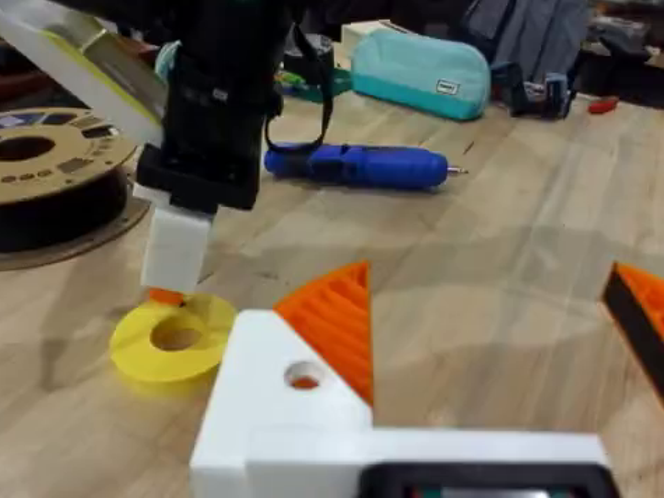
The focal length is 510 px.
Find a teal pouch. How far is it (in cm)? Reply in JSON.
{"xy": [421, 72], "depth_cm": 76.1}
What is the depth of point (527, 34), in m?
1.736
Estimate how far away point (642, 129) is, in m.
0.774
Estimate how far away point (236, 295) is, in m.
0.421
